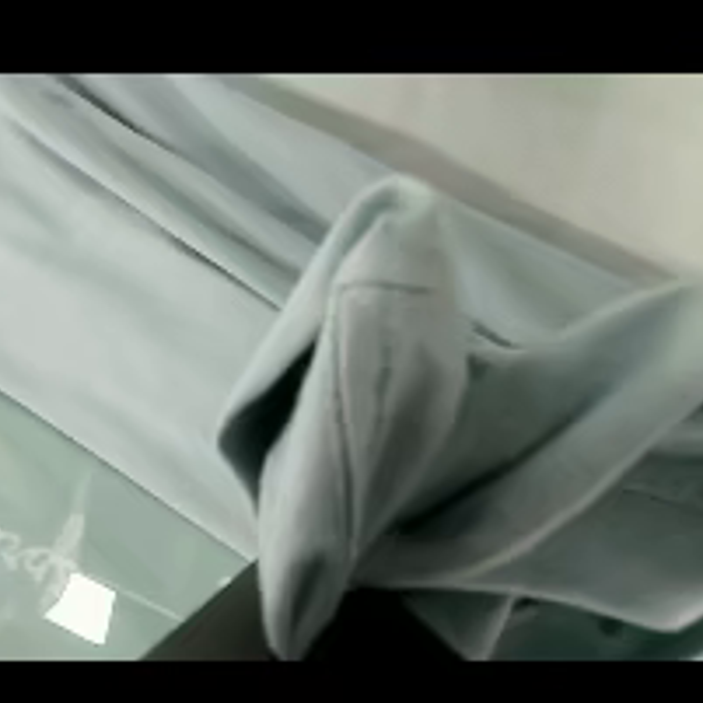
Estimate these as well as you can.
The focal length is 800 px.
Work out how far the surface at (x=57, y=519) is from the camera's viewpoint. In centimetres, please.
About 38.7 cm.
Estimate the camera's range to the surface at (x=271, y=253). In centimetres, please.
About 33.7 cm.
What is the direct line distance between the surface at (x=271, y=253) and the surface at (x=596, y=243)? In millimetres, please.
About 127 mm.
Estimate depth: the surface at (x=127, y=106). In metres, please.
About 0.347 m.
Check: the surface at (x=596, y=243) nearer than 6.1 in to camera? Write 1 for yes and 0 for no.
0
